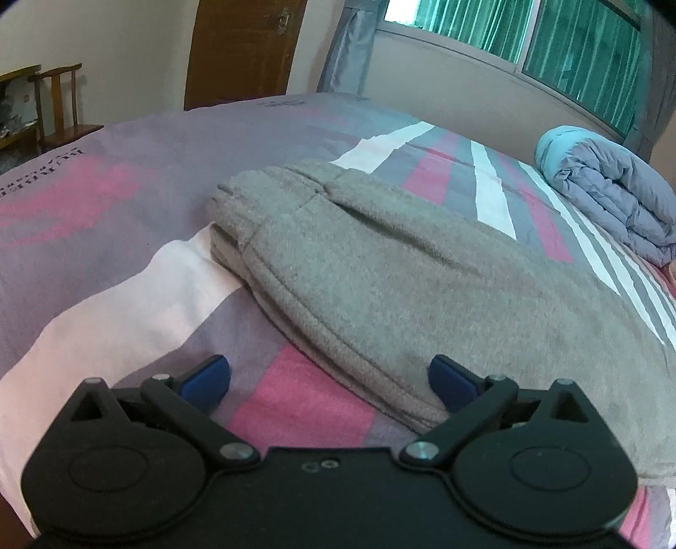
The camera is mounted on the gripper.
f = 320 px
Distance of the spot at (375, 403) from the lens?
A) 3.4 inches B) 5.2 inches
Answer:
B)
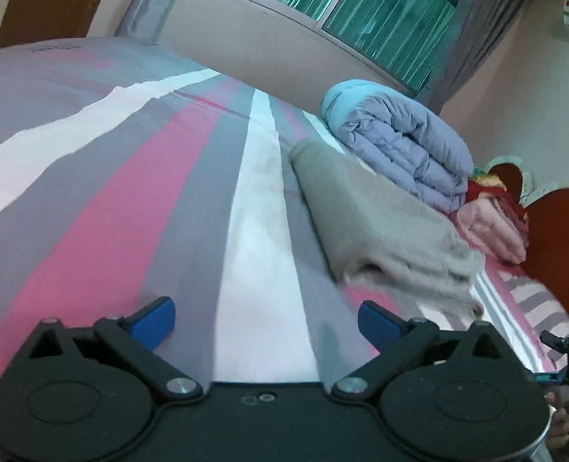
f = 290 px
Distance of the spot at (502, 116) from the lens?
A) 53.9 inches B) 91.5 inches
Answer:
A)
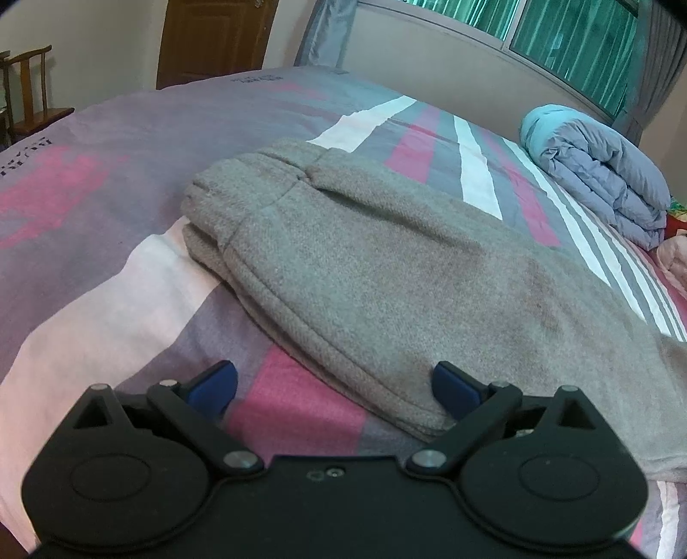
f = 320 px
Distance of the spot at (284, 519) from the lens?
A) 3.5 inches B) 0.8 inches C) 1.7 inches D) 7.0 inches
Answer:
C)
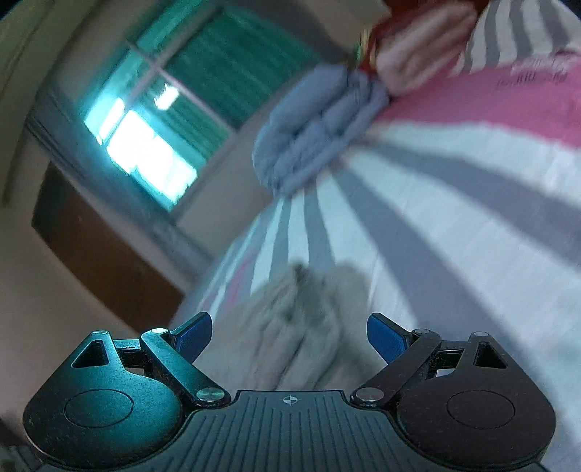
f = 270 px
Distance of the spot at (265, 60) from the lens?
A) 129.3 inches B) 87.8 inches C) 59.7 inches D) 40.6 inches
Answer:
C)
